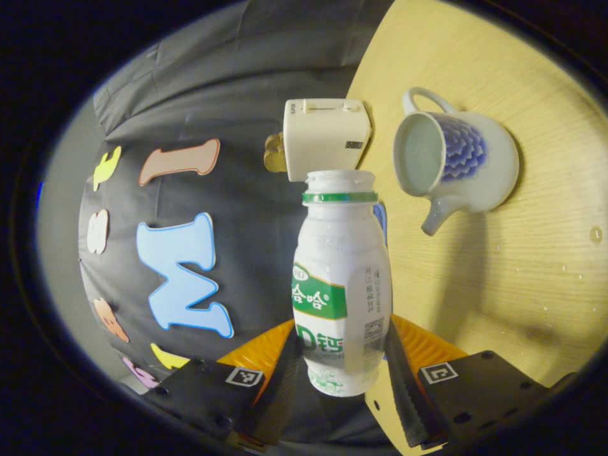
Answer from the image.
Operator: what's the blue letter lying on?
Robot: a dark cloth
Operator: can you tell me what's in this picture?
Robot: a gripper holds a white and green plastic bottle above a wooden surface and dark cloth, with a white pitcher with a blue flower design, a small toaster and colorful letters around it.
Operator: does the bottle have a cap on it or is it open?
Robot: it looks open, with no cap on the top.
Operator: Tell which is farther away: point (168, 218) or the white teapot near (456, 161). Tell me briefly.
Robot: Point (168, 218) is more distant.
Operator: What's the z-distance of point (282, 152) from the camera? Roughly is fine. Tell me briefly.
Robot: It's about 45 centimeters away.
